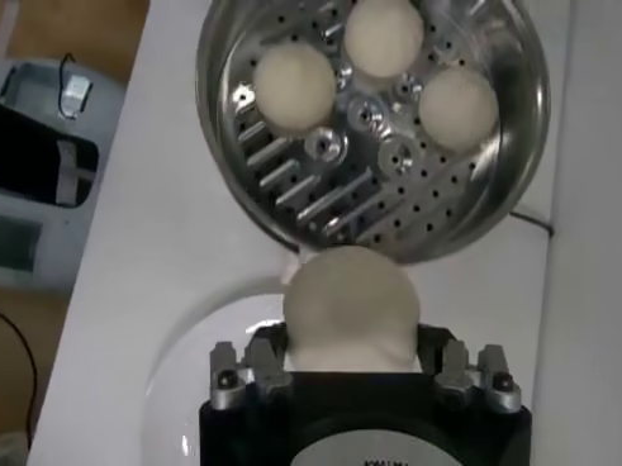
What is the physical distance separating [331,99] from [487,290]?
333mm

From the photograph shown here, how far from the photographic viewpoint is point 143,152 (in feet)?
1.76

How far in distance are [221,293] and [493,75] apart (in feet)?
1.28

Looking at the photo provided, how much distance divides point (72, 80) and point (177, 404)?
967 mm

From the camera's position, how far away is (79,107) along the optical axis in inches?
42.70

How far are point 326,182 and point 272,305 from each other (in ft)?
0.59

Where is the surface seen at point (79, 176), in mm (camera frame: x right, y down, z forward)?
(-555, -135, 1020)

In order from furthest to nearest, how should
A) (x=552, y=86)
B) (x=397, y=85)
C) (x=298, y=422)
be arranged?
(x=552, y=86) > (x=397, y=85) > (x=298, y=422)

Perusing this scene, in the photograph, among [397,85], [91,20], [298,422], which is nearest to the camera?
[298,422]

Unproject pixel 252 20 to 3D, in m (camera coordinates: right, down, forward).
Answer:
(-0.056, -0.205, 0.403)

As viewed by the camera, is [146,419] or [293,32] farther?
[146,419]

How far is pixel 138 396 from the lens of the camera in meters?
0.49

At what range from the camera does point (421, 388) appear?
14.7 cm

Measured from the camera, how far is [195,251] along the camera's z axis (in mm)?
524

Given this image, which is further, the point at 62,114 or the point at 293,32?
the point at 62,114

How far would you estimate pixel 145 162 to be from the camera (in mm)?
536

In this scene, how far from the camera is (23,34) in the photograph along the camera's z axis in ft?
4.41

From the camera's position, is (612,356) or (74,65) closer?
(612,356)

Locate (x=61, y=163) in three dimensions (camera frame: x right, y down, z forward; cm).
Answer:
(-59.0, -16.3, 100.7)

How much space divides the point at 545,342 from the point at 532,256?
11.5 cm

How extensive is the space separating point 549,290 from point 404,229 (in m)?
0.29

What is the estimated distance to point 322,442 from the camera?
126 mm

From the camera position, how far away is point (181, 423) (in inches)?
19.10
